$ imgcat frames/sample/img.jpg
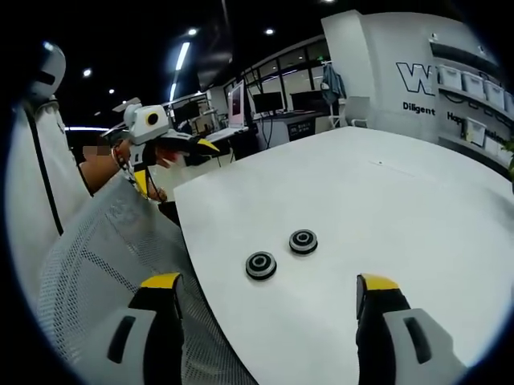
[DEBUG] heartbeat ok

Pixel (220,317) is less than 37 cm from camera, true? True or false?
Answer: True
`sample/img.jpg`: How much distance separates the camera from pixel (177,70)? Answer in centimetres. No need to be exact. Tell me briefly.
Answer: Along the camera's viewing axis, pixel (177,70) is 258 cm out.
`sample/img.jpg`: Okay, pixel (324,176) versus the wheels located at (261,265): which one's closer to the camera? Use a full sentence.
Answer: Checking pixel (324,176) against the wheels located at (261,265), the one with less depth is the wheels located at (261,265).
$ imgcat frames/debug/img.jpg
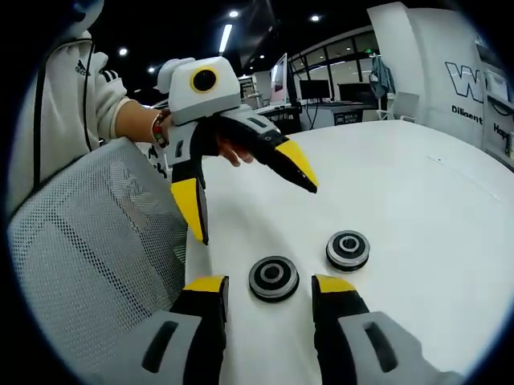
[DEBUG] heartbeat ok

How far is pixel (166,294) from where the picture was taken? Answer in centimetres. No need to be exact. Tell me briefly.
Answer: The distance from the camera to pixel (166,294) is 15 cm.
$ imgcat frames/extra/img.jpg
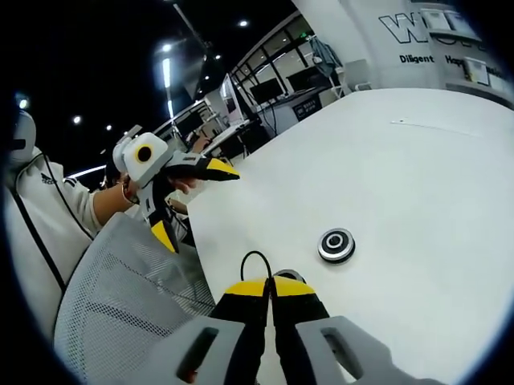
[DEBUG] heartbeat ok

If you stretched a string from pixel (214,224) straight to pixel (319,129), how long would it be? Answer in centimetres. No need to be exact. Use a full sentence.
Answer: Measured in 3D, the distance from pixel (214,224) to pixel (319,129) is 45 cm.
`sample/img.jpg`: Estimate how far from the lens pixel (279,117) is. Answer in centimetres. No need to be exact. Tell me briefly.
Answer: Pixel (279,117) lies at roughly 213 cm from the camera.
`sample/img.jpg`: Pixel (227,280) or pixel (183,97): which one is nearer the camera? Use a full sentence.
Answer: For pixel (227,280) versus pixel (183,97), closer to the camera is pixel (227,280).
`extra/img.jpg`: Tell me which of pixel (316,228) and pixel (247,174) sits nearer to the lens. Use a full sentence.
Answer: Measured from the camera, the closer of pixel (316,228) and pixel (247,174) is pixel (316,228).
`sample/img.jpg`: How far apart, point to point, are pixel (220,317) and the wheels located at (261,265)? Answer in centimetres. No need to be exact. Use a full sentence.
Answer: The wheels located at (261,265) lie at a distance from pixel (220,317) of about 9 cm.
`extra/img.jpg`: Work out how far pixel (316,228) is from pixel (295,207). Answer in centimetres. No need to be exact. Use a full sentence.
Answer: The segment joining pixel (316,228) and pixel (295,207) has a length of 7 cm.
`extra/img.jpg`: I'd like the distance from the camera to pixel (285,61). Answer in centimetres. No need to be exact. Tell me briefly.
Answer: Pixel (285,61) is at a depth of 292 cm.
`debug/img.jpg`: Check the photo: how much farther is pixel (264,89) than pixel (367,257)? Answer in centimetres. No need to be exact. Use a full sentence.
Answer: Relative to the camera, pixel (264,89) is deeper than pixel (367,257) by 442 cm.
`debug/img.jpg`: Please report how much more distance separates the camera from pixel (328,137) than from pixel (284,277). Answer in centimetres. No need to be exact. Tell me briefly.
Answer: Depth-wise, pixel (328,137) exceeds pixel (284,277) by 38 cm.
